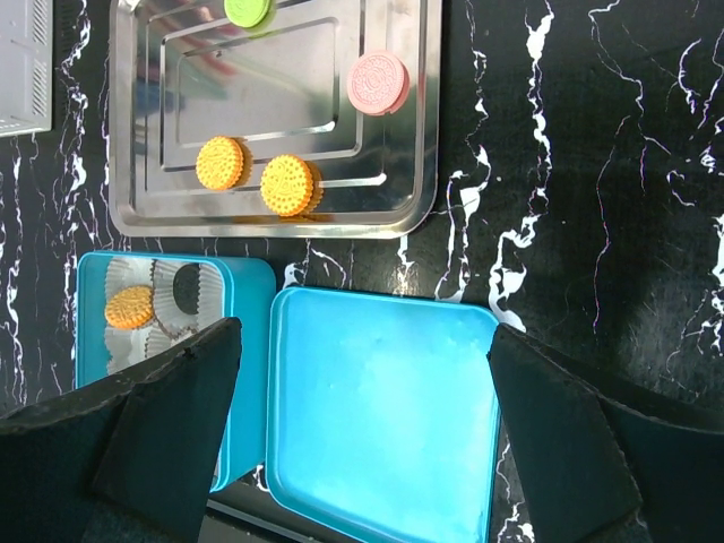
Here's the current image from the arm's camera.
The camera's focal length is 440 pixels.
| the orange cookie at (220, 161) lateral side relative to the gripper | left |
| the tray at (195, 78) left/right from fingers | left by 0.157 metres |
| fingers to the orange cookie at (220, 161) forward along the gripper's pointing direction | 0.243 metres |
